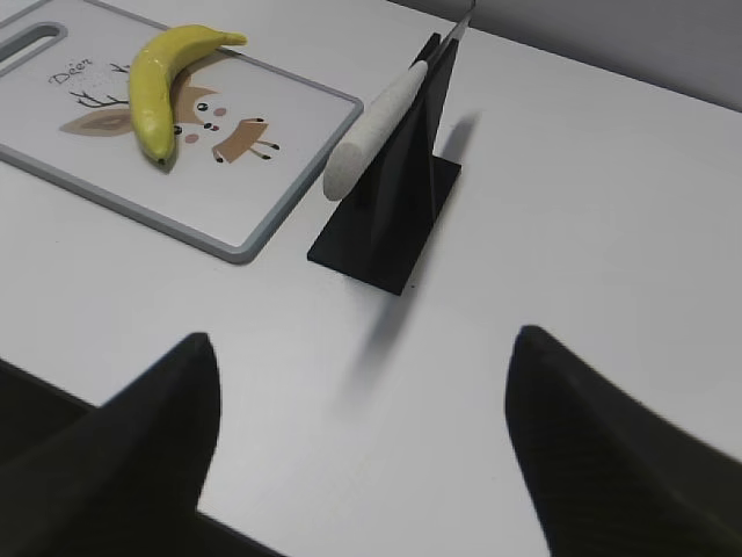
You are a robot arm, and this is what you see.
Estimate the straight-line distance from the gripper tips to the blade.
14.6 inches.

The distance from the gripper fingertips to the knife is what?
8.0 inches.

